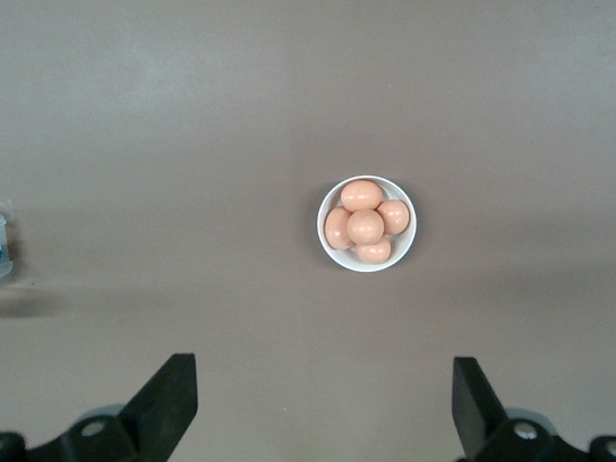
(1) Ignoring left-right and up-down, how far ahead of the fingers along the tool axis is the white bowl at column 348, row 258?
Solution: Close to 15.0 inches.
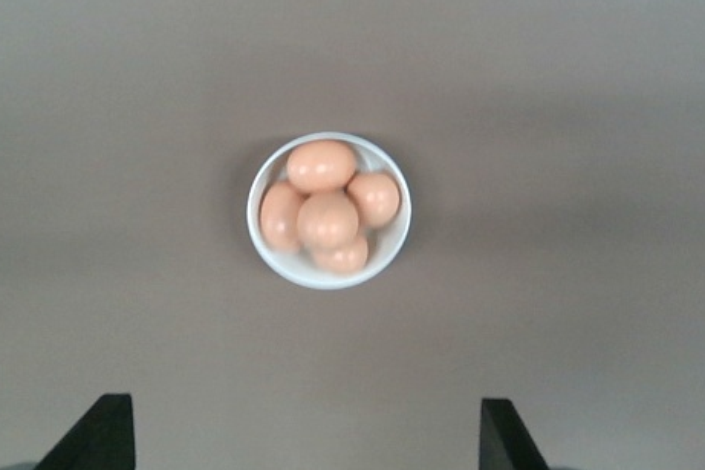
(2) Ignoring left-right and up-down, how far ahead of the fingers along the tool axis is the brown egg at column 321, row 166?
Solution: Close to 10.3 inches.
